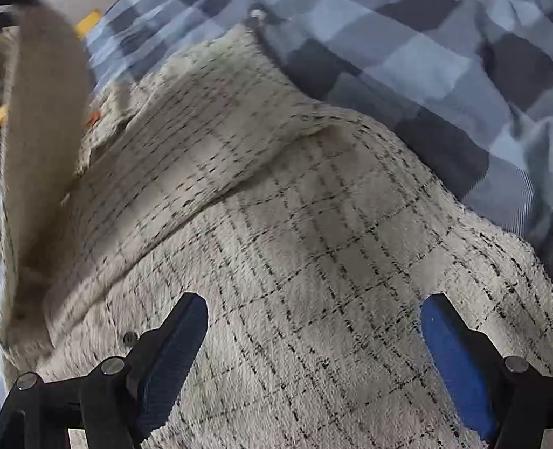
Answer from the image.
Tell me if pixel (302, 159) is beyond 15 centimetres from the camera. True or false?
True
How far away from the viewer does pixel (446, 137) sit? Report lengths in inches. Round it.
Looking through the camera, pixel (446, 137) is about 8 inches away.
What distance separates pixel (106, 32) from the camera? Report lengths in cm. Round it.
The camera sees pixel (106, 32) at a depth of 56 centimetres.
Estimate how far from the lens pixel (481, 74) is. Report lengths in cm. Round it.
The camera is separated from pixel (481, 74) by 20 centimetres.
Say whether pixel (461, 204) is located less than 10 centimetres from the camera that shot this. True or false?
False
